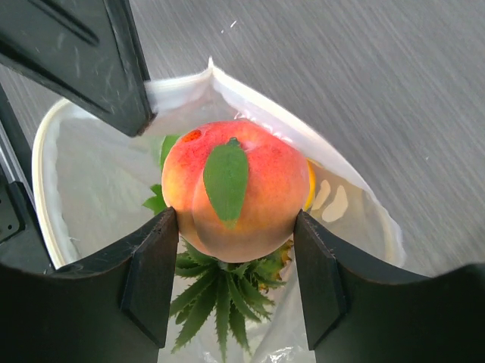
(1) sideways move needed to align with the bag at (355, 219)?
Solution: right: 5.1 inches
(2) how far forward along the gripper's axis is the bag at (355, 219) relative to the finger tips
Solution: 4.0 inches
(3) left or right of the gripper, the zipper at (40, 181)?
Solution: left
